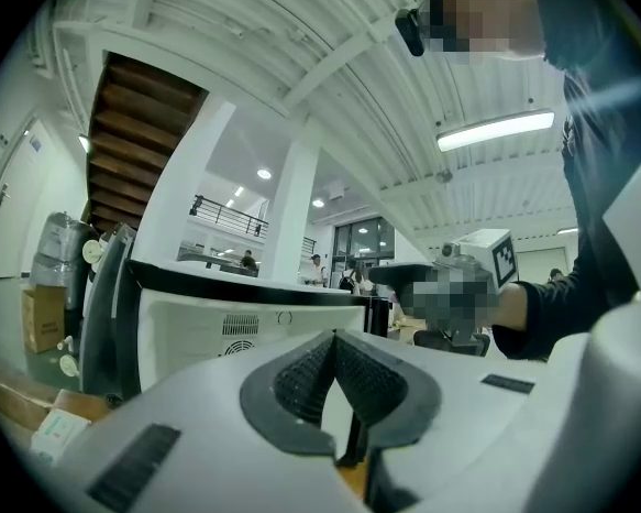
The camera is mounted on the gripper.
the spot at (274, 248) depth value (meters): 1.13
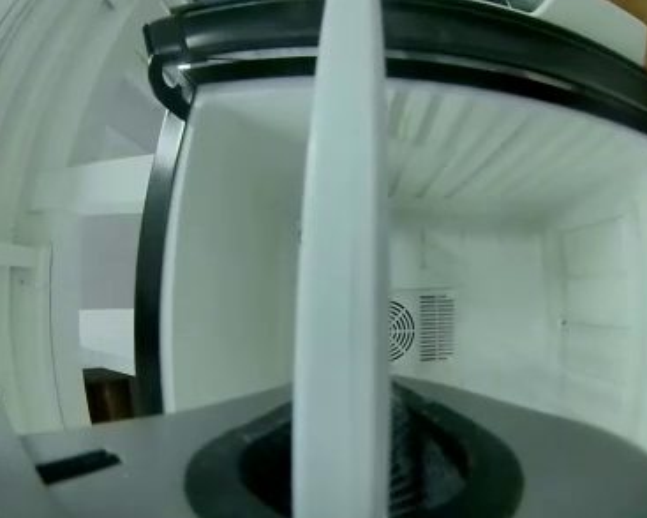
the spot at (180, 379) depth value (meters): 0.16
